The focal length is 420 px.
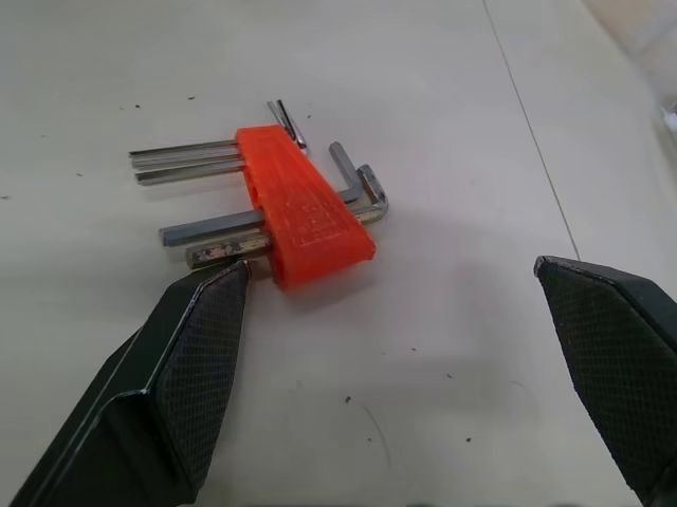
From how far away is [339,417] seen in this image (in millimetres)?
97

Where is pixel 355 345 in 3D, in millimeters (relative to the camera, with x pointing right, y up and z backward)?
(6, -24, -107)

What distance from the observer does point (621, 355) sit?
71 millimetres

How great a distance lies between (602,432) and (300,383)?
0.061 metres

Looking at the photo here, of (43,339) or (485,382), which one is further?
(485,382)

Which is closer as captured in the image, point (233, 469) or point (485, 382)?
point (233, 469)

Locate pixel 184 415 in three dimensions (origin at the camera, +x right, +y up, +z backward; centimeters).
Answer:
(-2.3, -2.5, -6.3)

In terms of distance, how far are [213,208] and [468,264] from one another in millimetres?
80

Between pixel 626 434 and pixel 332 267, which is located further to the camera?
pixel 332 267

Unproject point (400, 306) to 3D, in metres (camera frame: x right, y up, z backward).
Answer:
(0.019, -0.015, -0.117)

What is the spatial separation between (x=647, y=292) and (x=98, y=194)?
114 mm

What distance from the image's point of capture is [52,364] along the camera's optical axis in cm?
7.8

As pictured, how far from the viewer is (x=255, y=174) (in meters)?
0.110

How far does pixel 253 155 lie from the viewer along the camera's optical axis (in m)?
0.114

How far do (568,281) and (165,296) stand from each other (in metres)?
0.080

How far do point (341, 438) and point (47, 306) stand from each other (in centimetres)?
6.9

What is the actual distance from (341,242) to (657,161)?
0.253 meters

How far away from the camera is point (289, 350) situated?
9.9cm

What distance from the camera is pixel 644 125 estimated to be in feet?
0.896

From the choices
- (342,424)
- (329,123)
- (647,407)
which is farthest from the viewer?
(329,123)

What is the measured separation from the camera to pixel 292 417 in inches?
3.65

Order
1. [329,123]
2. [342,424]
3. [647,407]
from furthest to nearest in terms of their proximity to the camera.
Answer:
1. [329,123]
2. [342,424]
3. [647,407]

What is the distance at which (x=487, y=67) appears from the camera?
213 millimetres
